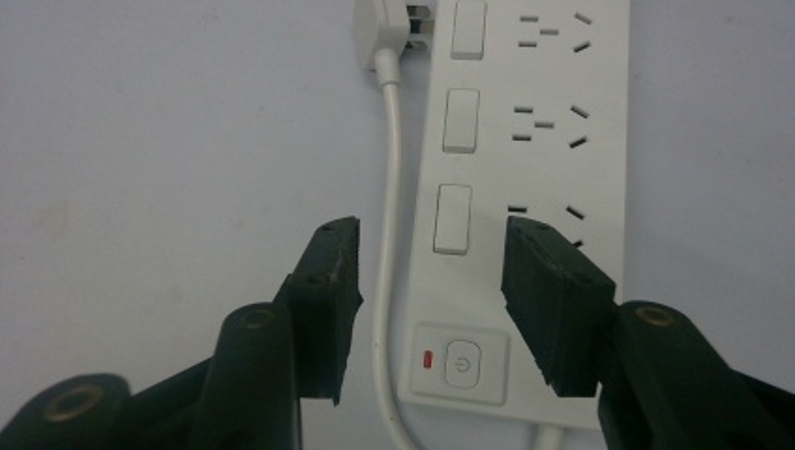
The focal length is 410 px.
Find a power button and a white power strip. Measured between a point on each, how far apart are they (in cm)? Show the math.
Power button: pixel (462, 360), depth ≈ 15.9 cm
White power strip: pixel (525, 145), depth ≈ 16.9 cm
Gap across the image ≈ 9.0 cm
Depth gap = 16.9 - 15.9 = 1.0 cm
Straight-line distance = √(gap across the image² + depth gap²) = √(9.0² + 1.0²) = 9.1 cm
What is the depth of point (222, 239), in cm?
20.9
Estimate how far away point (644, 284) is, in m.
0.18
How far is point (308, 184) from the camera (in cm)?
20.7
